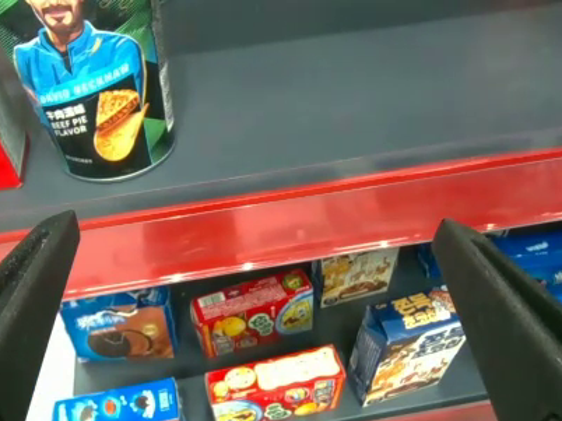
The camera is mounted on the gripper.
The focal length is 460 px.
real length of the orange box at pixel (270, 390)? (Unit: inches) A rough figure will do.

6 in.

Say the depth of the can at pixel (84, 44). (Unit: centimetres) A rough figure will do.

18 cm.

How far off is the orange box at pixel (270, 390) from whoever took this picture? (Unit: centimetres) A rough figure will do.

48 cm.

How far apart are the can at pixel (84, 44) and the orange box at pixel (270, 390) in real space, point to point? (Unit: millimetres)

386 mm.

